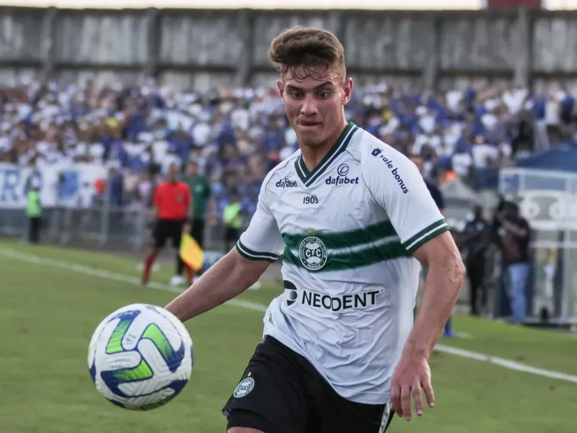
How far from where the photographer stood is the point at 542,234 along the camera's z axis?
2064 cm

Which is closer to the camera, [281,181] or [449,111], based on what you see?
[281,181]

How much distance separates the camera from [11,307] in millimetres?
16162

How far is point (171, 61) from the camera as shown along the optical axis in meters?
47.9

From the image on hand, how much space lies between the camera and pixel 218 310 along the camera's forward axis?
1701 centimetres

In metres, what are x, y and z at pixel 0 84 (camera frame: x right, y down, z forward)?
(-11.37, -5.20, 47.70)

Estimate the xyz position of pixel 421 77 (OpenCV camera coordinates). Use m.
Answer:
(4.85, -5.08, 44.19)

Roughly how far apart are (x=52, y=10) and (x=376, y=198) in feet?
152

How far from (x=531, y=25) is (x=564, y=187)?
2239 cm

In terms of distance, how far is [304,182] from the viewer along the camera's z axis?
4.96 metres

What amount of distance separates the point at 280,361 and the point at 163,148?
30661 mm

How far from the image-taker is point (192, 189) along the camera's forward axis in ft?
71.6

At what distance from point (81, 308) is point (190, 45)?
32192 mm

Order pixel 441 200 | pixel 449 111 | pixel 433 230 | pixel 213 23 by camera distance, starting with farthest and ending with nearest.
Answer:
1. pixel 213 23
2. pixel 449 111
3. pixel 441 200
4. pixel 433 230

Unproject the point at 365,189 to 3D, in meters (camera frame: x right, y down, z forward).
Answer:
(0.30, -0.11, 4.71)

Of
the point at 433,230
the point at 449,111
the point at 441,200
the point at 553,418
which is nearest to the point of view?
the point at 433,230

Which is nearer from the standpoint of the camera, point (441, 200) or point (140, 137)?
point (441, 200)

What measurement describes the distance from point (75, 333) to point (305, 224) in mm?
9155

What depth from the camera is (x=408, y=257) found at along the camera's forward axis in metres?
4.82

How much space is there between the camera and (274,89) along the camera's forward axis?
131 feet

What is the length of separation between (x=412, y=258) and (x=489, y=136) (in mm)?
26936

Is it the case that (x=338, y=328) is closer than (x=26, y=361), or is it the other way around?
(x=338, y=328)

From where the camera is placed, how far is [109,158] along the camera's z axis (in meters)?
36.1
